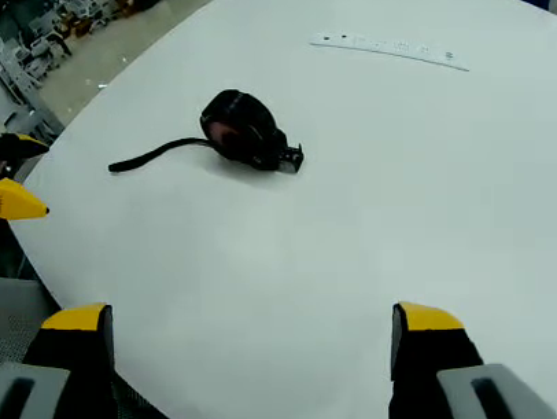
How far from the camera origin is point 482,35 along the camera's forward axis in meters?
0.416

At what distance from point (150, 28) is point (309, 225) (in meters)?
3.583

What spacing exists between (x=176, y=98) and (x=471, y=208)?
18.57 inches

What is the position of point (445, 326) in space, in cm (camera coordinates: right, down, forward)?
(6.1, 4.5, 8.9)

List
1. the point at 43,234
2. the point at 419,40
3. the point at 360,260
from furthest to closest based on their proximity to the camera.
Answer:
the point at 419,40, the point at 43,234, the point at 360,260

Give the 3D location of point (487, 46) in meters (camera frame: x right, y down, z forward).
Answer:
(0.424, -0.297, 0.394)

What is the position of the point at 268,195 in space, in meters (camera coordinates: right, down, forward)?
(-0.011, -0.015, 0.318)

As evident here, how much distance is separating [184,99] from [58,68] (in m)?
4.300

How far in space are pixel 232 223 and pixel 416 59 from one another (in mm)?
392

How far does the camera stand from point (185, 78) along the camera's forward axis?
48.5cm

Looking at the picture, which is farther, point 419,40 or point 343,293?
point 419,40

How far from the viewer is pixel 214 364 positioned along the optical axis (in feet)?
0.768

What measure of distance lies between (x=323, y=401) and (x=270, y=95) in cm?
39.0

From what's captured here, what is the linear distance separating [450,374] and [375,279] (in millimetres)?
189

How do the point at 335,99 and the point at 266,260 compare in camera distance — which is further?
the point at 335,99

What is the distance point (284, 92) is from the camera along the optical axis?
40.6 cm

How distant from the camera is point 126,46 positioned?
257.7cm

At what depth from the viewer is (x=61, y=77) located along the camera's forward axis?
265.2 cm

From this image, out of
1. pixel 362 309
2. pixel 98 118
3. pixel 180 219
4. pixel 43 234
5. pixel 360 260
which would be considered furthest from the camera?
pixel 98 118

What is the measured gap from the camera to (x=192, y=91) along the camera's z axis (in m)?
0.458

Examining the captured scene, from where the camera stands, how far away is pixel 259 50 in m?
0.488

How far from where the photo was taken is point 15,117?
0.742 metres
